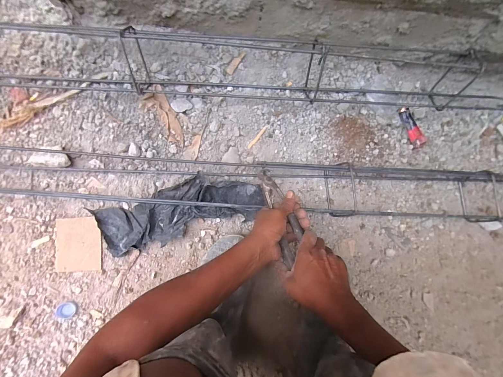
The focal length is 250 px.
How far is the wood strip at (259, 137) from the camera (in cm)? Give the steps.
Edges: (268, 125), (247, 149)
Actual span ~ 7.4 cm
Span in pixels = sqrt((268 - 247)**2 + (149 - 125)**2) = 32 px
Depth = focal length * actual span / span in pixels = 250 * 7.4 / 32 = 57.8 cm
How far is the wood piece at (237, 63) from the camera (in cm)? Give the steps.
Edges: (244, 51), (228, 74)
Actual span ~ 6.5 cm
Span in pixels = sqrt((244 - 228)**2 + (74 - 51)**2) = 28 px
Depth = focal length * actual span / span in pixels = 250 * 6.5 / 28 = 58.0 cm
